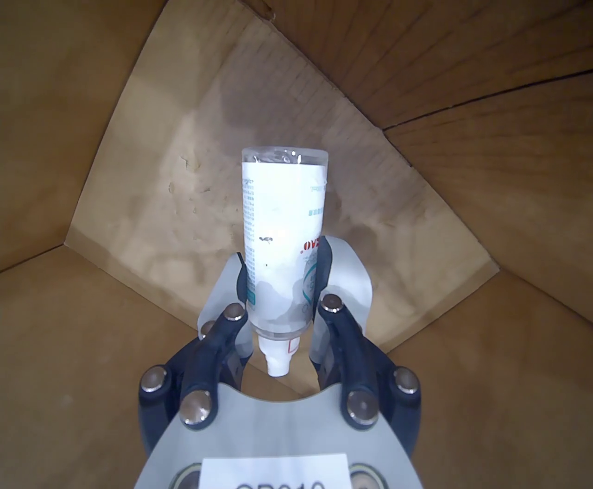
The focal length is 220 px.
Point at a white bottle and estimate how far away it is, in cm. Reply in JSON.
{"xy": [285, 182], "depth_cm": 8.5}
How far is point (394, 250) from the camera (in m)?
0.17
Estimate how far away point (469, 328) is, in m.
0.17
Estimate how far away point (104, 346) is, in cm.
15.1
